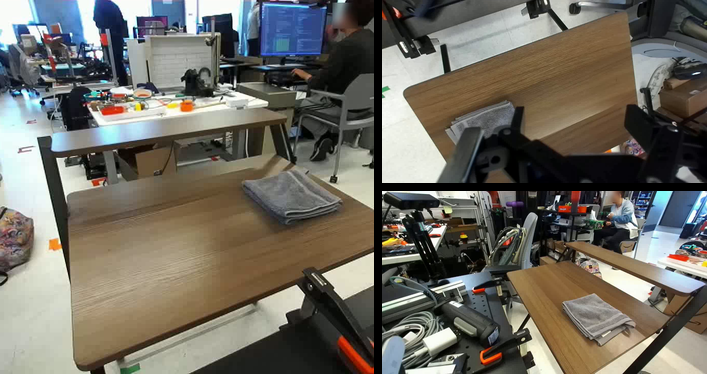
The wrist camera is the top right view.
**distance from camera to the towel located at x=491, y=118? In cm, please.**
49 cm

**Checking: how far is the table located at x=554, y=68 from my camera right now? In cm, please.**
53 cm

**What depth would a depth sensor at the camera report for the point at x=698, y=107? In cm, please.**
162 cm

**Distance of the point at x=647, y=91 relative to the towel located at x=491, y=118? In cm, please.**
165 cm

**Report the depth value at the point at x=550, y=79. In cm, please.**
53 cm

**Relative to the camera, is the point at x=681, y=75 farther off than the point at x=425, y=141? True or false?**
true

